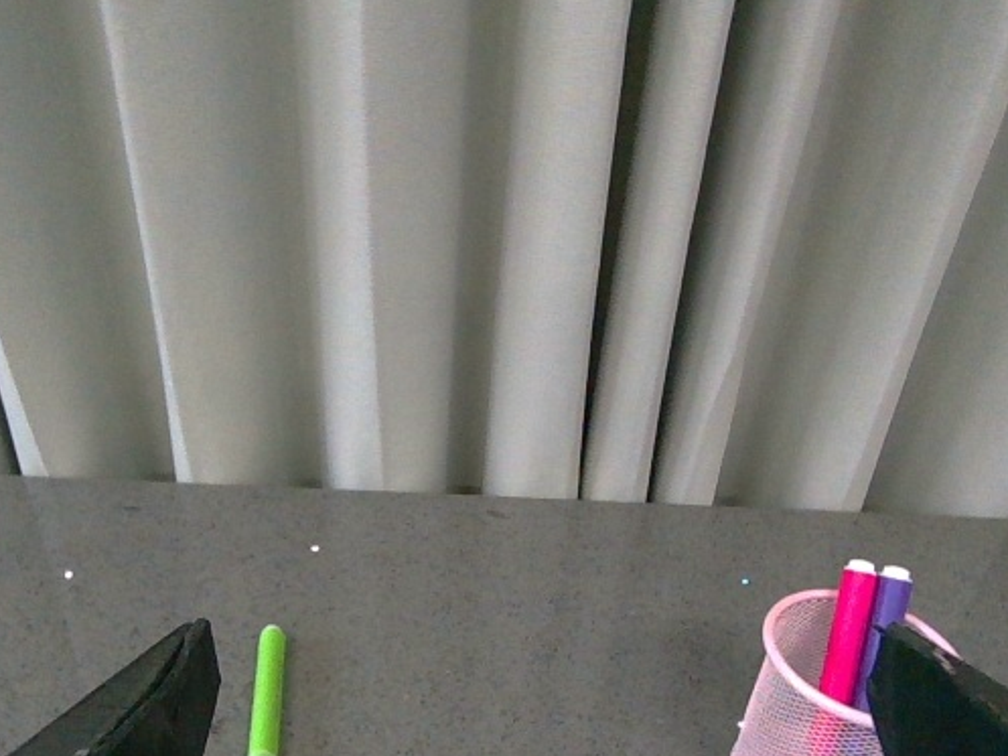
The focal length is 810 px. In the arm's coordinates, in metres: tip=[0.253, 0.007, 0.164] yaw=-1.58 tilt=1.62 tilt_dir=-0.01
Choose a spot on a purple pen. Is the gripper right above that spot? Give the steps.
Purple pen: at (893, 584)
Spot straight below the gripper: below the image
Error right in the image ~ 0.188 m
Error up in the image ~ 0.220 m
Image right, in the arm's axes = (cos(yaw), sin(yaw)) = (cos(-1.58), sin(-1.58)) = (-0.009, -1.000)
Image up, in the arm's axes = (-sin(yaw), cos(yaw)) = (1.000, -0.009)
Move = error right * image right + error up * image up = 0.188 * (-0.009, -1.000) + 0.220 * (1.000, -0.009) = (0.218, -0.190) m
Goal = tip + move = (0.253, 0.007) + (0.218, -0.190) = (0.471, -0.183) m
Distance to move = sqrt(0.218**2 + (-0.190)**2) = 0.289 m
Lined up (within 0.02 m)? 0.289 >= 0.02, so no
